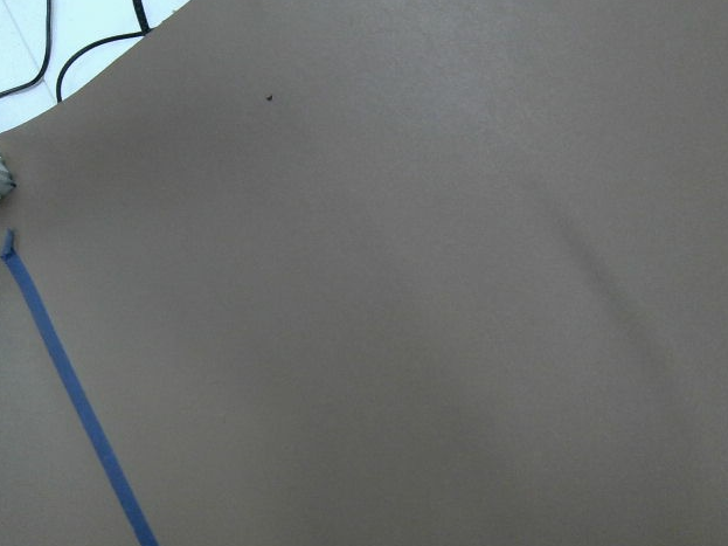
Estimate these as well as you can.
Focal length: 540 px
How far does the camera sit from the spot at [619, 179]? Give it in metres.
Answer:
Depth: 0.251 metres.
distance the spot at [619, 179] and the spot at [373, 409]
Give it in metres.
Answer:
About 0.162 metres apart.
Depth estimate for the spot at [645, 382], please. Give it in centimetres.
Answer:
24.3 centimetres or so.
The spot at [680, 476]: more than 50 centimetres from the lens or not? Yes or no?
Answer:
no
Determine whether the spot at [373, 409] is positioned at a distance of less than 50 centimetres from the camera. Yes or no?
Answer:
yes
